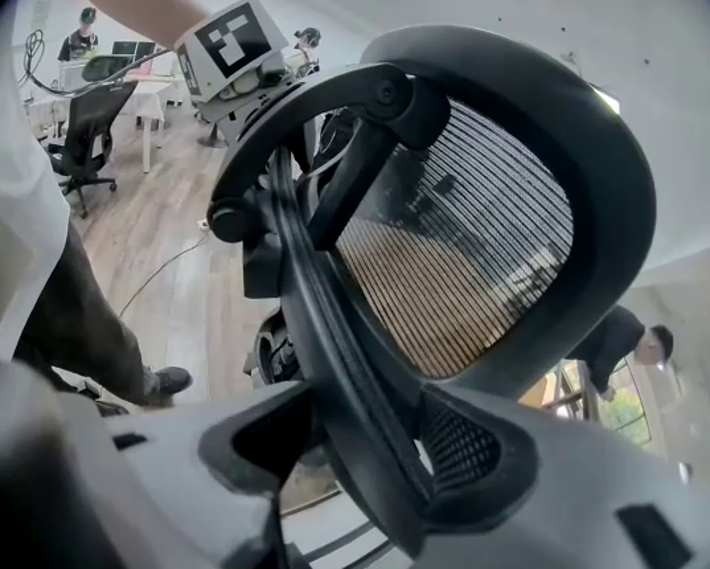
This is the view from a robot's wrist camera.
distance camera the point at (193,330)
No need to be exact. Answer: about 88 centimetres
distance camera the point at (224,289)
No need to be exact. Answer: about 111 centimetres
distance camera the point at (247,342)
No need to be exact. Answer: about 101 centimetres
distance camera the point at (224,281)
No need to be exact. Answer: about 114 centimetres
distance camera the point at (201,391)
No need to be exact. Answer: about 74 centimetres
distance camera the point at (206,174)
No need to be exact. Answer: about 164 centimetres
